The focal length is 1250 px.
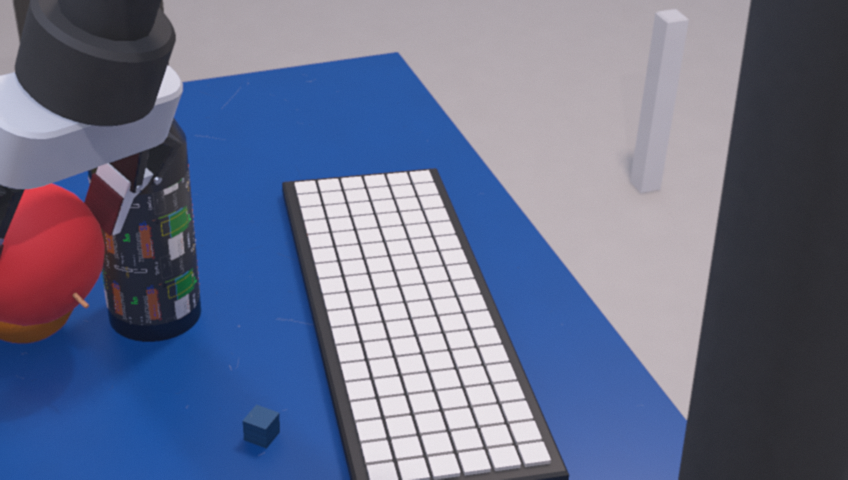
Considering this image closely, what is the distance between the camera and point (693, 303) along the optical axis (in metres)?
2.263

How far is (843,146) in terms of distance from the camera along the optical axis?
267 millimetres

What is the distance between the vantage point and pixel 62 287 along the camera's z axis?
65.9cm

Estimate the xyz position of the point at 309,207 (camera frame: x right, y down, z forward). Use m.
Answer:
(-0.090, -0.026, 0.986)

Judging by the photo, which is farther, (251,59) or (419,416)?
(251,59)

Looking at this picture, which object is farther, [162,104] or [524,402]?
[524,402]

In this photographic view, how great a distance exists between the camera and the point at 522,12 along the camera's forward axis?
3.257m

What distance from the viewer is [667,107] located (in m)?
2.452

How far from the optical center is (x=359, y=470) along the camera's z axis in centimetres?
75.8

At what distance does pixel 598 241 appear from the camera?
241.4cm

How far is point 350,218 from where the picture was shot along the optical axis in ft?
3.216

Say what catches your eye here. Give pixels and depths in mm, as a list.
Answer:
- cube (261, 426): 783 mm

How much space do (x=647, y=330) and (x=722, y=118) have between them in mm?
817

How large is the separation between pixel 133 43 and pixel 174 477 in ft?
0.993

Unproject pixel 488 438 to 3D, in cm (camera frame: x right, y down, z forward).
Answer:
(4.0, 12.3, 78.0)

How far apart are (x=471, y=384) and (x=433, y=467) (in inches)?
3.16

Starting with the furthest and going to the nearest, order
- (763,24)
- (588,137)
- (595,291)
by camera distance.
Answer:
1. (588,137)
2. (595,291)
3. (763,24)

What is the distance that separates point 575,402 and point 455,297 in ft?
0.402
